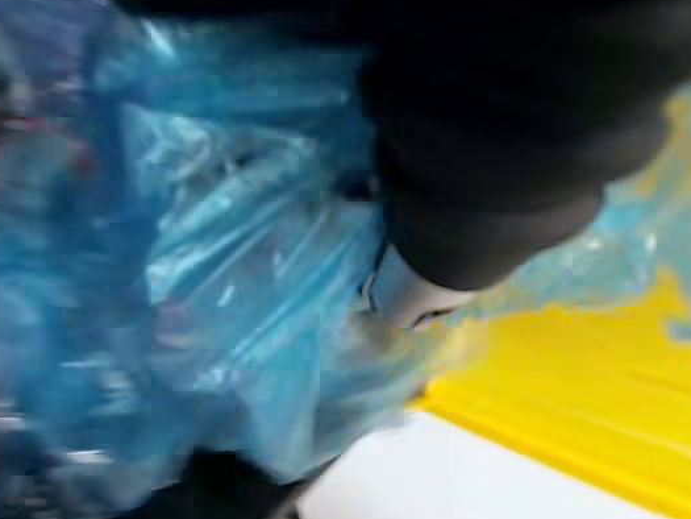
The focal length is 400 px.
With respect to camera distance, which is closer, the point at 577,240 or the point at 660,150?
the point at 660,150

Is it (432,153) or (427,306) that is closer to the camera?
(432,153)

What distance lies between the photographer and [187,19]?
82mm

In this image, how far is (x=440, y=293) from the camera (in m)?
0.097

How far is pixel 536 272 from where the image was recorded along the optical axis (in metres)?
0.135

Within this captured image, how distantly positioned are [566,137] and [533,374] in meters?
0.179

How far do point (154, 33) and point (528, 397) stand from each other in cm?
23.2

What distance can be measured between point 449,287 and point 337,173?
1.47 inches

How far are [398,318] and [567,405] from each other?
188 millimetres

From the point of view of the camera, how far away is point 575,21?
49 mm

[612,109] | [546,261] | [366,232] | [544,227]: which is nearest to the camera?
[612,109]

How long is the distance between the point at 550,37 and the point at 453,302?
0.064 metres

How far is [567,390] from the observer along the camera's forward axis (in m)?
0.209

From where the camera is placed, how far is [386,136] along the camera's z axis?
0.225 feet

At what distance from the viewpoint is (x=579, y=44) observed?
51 mm

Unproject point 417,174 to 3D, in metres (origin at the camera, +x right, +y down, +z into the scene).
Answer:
(0.012, -0.015, 0.069)

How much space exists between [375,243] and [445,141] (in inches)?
1.61

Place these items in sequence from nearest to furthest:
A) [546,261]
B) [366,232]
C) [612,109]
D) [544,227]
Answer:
[612,109]
[544,227]
[366,232]
[546,261]

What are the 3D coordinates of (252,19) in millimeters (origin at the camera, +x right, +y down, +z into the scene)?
(-18, -47, 79)

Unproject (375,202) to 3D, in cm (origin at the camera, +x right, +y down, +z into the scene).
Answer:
(0.7, -1.3, 9.3)

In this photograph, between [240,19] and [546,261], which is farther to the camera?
[546,261]

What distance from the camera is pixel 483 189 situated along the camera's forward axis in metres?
0.066

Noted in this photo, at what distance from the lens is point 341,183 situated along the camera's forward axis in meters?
0.093
